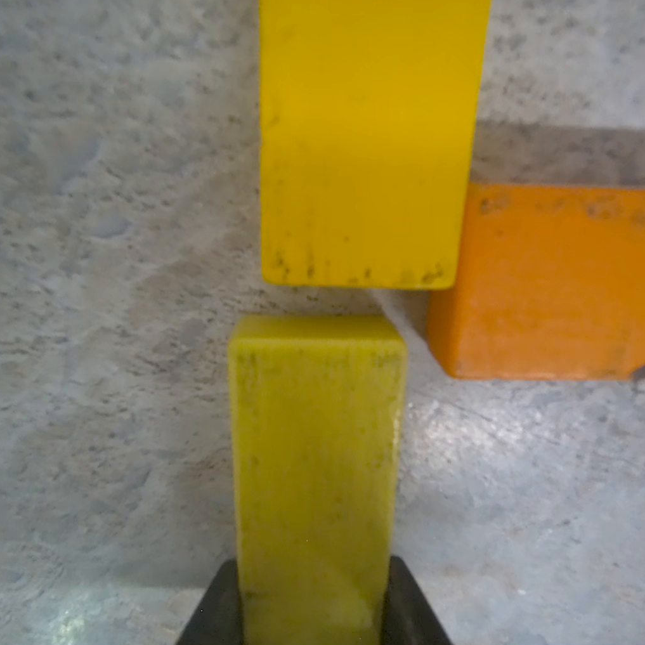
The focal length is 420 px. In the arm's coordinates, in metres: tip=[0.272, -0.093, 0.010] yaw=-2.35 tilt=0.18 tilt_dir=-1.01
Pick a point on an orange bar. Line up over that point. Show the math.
Orange bar: pixel (608, 283)
Where the gripper would land: (314, 573)
Error right in the picture ≈ 0.044 m
Error up in the picture ≈ 0.063 m
Picture right, in the arm's axes = (cos(yaw), sin(yaw)) = (cos(-2.35), sin(-2.35)) = (-0.703, -0.711)
Picture up, in the arm's axes = (-sin(yaw), cos(yaw)) = (0.711, -0.703)
Move = error right × picture right + error up × picture up = 0.044 × (-0.703, -0.711) + 0.063 × (0.711, -0.703) = (0.014, -0.076) m
New position = tip + move = (0.272, -0.093) + (0.014, -0.076) = (0.286, -0.169) m
Length of the move = √(0.014² + (-0.076)²) = 0.077 m
Lined up to begin with (within 0.02 m)? 0.077 ≥ 0.02, so no
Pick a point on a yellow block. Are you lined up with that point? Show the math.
Yellow block: pixel (329, 0)
Where the gripper would land: (314, 573)
Error right in the picture ≈ 0.002 m
Error up in the picture ≈ 0.096 m
Picture right, in the arm's axes = (cos(yaw), sin(yaw)) = (cos(-2.35), sin(-2.35)) = (-0.703, -0.711)
Picture up, in the arm's axes = (-sin(yaw), cos(yaw)) = (0.711, -0.703)
Move = error right × picture right + error up × picture up = 0.002 × (-0.703, -0.711) + 0.096 × (0.711, -0.703) = (0.067, -0.069) m
New position = tip + move = (0.272, -0.093) + (0.067, -0.069) = (0.339, -0.162) m
Length of the move = √(0.067² + (-0.069)²) = 0.096 m
Lined up (within 0.02 m)? 0.096 ≥ 0.02, so no
